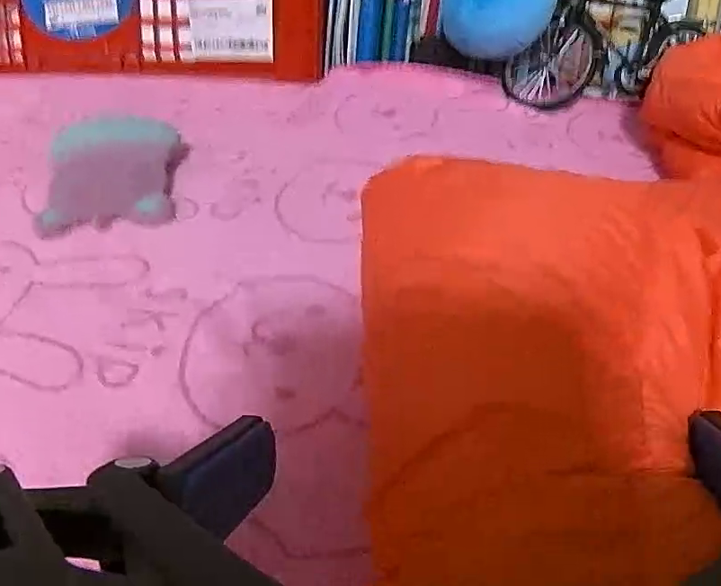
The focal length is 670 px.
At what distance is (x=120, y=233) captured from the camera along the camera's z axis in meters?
0.261

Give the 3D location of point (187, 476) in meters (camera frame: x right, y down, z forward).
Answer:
(-0.030, 0.030, 0.107)

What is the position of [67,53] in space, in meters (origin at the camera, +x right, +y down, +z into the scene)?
(-0.219, -0.167, 0.433)

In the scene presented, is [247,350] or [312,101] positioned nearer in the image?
[247,350]

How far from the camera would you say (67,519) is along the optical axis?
89mm

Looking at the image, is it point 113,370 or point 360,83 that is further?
point 360,83

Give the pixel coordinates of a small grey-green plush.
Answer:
[103,172]

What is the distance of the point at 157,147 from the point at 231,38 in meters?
0.149

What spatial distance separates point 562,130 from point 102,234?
9.90 inches

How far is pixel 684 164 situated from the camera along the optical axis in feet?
0.959

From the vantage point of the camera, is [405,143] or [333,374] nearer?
[333,374]

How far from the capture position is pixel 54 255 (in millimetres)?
248

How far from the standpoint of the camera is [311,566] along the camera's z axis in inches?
5.74

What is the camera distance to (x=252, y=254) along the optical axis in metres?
0.251

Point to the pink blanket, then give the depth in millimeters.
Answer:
(36, 311), 220 millimeters

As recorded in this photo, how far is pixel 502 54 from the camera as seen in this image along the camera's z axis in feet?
1.231

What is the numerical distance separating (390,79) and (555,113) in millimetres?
106

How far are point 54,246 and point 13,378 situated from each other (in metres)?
0.077

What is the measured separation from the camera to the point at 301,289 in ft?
0.769
